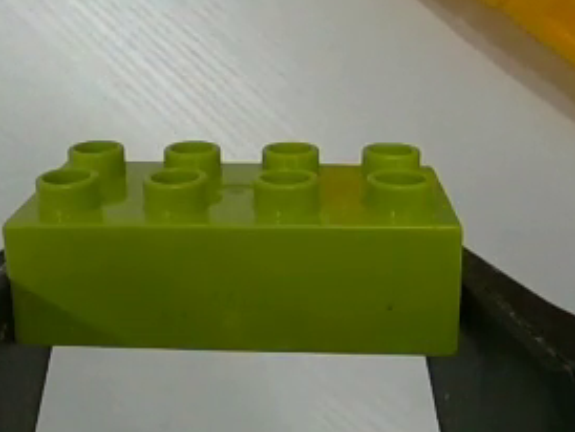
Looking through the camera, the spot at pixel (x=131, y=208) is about 0.119 m away.
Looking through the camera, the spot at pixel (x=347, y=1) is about 0.344 m away.
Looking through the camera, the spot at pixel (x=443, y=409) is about 0.134 m away.
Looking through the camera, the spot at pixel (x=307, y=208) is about 0.118 m away.
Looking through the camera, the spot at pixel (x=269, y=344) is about 0.117 m away.
